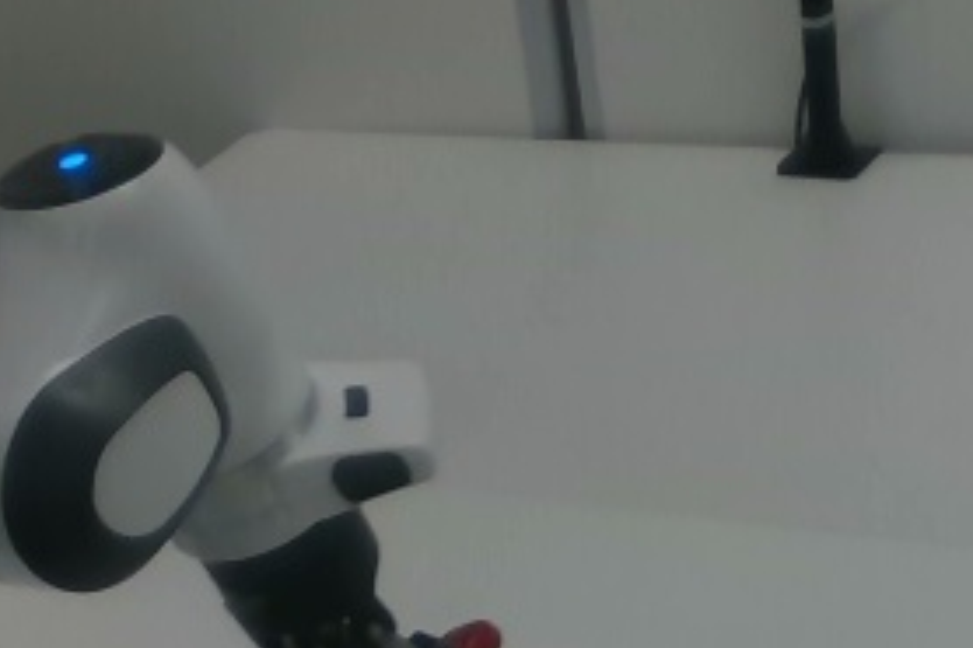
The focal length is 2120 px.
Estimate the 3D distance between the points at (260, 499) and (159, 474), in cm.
8.7
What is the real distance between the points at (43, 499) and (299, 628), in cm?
19.1
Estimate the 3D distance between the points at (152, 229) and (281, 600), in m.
0.190
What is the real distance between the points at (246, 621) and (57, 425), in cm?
19.5
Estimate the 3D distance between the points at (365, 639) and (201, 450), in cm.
16.3
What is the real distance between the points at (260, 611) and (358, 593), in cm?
4.4
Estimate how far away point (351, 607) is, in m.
0.942
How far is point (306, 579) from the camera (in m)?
0.922
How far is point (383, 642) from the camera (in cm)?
95.4
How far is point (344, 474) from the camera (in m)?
0.886
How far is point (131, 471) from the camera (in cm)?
78.8
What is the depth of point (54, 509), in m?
0.772
